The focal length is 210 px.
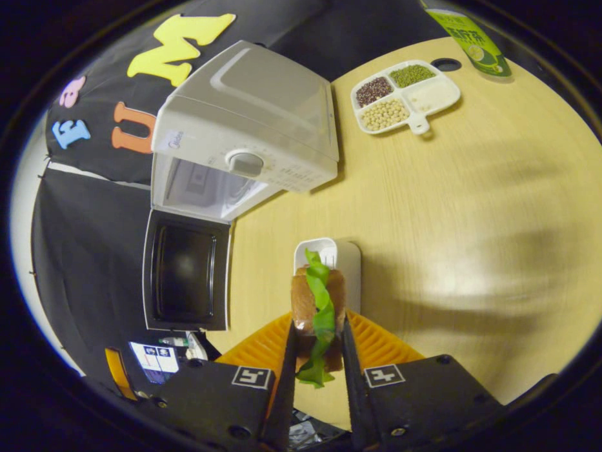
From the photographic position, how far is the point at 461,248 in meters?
0.14

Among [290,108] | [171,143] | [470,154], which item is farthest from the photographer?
[290,108]

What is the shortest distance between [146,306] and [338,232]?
0.50 meters

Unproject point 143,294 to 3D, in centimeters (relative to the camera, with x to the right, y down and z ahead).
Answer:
(-39.6, 18.7, 37.3)

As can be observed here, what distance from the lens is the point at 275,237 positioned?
386 millimetres

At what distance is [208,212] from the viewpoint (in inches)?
20.28

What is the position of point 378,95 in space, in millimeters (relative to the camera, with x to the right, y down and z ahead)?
(112, -226, 238)

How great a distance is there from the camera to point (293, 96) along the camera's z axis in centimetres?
24.0

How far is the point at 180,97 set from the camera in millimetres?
134

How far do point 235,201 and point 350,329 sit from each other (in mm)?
427

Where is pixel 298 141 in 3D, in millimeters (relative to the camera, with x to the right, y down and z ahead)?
(-4, -112, 225)

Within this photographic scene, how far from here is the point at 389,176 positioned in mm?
223

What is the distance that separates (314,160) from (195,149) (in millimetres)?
144

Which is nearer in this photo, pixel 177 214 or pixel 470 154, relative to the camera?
pixel 470 154

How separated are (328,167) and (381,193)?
80 mm

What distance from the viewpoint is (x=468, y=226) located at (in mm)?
142

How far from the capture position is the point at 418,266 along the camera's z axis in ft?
0.57

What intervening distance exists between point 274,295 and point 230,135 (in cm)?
30.0

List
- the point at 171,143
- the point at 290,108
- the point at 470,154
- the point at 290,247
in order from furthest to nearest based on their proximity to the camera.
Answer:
1. the point at 290,247
2. the point at 290,108
3. the point at 171,143
4. the point at 470,154

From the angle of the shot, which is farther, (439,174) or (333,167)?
(333,167)

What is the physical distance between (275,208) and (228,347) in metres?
0.50

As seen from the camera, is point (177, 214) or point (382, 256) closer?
point (382, 256)

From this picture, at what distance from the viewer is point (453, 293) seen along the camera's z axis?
13.9cm
